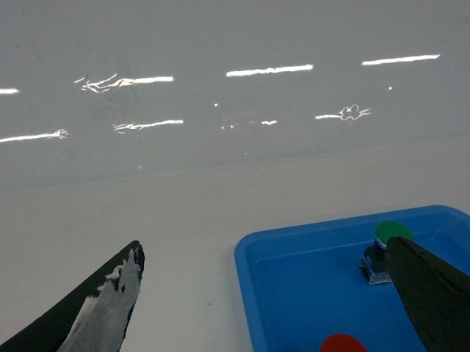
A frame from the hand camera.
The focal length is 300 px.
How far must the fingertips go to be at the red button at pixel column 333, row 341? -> The red button at pixel column 333, row 341 is 6.9in away.
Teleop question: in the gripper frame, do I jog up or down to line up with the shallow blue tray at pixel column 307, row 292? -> Move down.
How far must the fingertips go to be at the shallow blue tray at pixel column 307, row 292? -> The shallow blue tray at pixel column 307, row 292 is 10.6in away.
